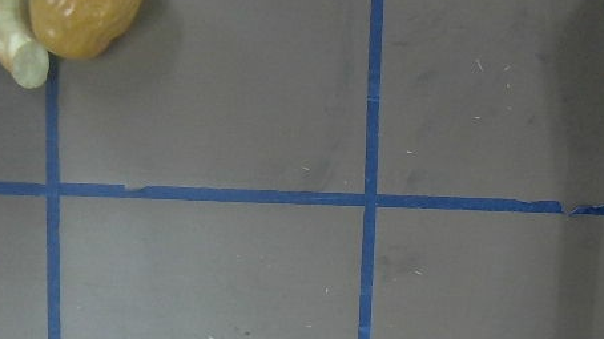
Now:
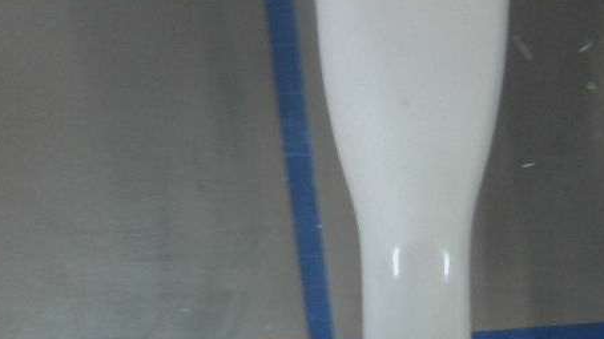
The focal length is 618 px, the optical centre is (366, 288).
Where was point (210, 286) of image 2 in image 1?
[320, 158]
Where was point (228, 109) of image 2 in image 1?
[343, 75]
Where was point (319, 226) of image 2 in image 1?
[377, 135]
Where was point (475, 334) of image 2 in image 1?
[445, 198]
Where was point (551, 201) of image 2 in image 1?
[485, 136]
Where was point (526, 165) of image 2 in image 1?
[475, 118]
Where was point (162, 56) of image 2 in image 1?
[317, 47]
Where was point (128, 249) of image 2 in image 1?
[283, 135]
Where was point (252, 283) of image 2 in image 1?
[340, 160]
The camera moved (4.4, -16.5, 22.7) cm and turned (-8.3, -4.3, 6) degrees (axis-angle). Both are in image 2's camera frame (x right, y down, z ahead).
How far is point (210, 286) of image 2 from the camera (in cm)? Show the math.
Same point in image 1: (320, 158)
Lens distortion: small
With the camera's turn undone = (320, 158) rotated by (8.3, 4.3, -6) degrees = (347, 65)
Disparity in y = 65 − 286 = -221 px
Pixels from centre = 65 − 288 = -223 px
Depth = (focal length × move down − pixels from centre × move ahead) / disparity = (618 × (-16.5) − (-223) × 22.7) / (-221) = (-10197 − (-5062.1)) / (-221) = -5134.9 / (-221) = 23.2 cm
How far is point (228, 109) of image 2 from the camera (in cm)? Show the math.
Same point in image 1: (343, 75)
Lens distortion: small
With the camera's turn undone = (343, 75) rotated by (8.3, 4.3, -6) degrees = (361, -29)
Disparity in y = -29 − 109 = -138 px
Pixels from centre = -29 − 288 = -317 px
Depth = (focal length × move down − pixels from centre × move ahead) / disparity = (618 × (-16.5) − (-317) × 22.7) / (-138) = (-10197 − (-7195.9)) / (-138) = -3001.1 / (-138) = 21.7 cm
